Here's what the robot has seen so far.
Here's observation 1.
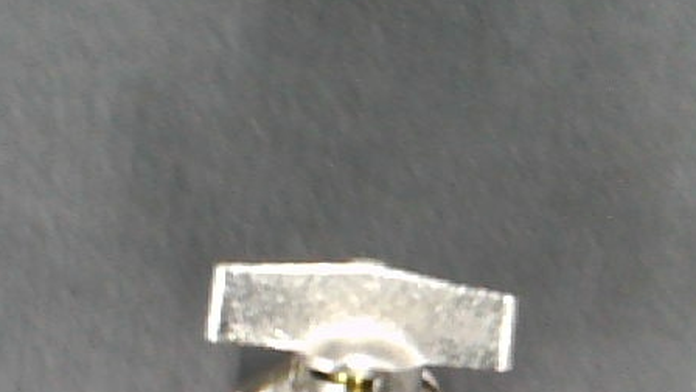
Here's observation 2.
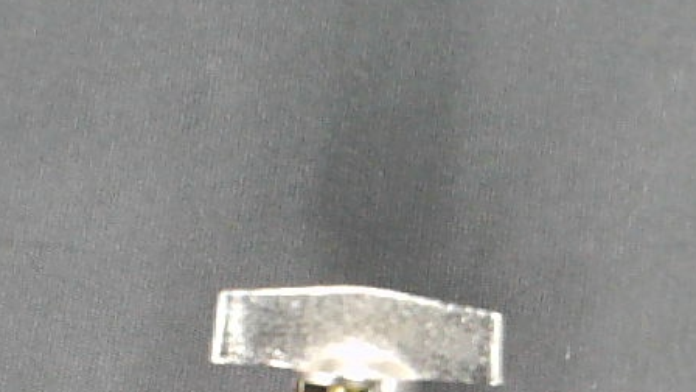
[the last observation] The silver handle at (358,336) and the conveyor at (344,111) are 242 millimeters apart.
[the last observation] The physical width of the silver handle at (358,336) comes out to 14 millimeters.
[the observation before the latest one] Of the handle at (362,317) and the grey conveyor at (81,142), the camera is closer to the handle.
